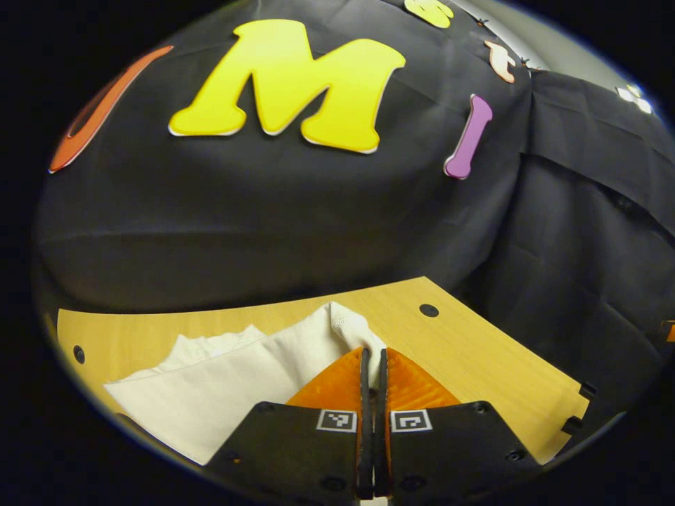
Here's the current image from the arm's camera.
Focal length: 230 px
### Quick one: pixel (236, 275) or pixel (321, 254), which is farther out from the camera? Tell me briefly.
Comparing how far pixel (321, 254) and pixel (236, 275) are from the camera, the farther is pixel (321, 254).

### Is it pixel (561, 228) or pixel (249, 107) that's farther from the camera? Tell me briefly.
Measured from the camera, the farther of pixel (561, 228) and pixel (249, 107) is pixel (561, 228).

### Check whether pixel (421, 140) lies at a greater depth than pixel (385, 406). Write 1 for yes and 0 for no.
1

